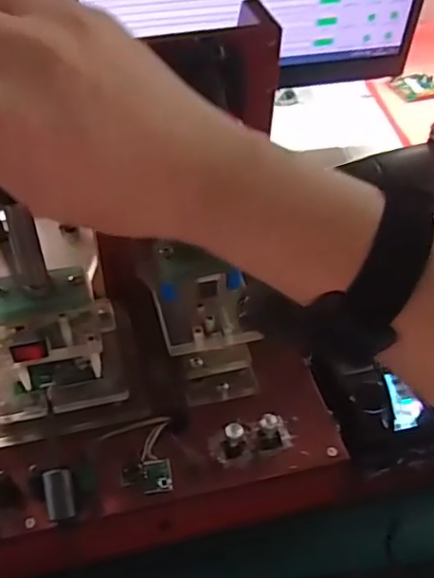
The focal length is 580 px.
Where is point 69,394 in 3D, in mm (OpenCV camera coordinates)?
(-99, 73, 377)

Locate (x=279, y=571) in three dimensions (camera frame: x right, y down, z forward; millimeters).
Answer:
(58, 273, 532)

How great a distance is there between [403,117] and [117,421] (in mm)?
559

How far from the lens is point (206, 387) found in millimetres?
405

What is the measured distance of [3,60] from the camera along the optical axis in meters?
0.188

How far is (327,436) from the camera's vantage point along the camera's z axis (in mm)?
387

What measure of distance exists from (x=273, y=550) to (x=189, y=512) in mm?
206

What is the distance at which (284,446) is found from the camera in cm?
37.9

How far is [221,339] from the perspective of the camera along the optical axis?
0.403 meters

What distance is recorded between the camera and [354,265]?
0.231m

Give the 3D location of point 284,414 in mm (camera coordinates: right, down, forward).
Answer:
(46, 90, 397)

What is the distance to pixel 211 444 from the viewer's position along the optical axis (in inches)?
14.90

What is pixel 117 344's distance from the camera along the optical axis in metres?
0.419

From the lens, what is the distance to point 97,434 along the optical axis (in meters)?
0.374
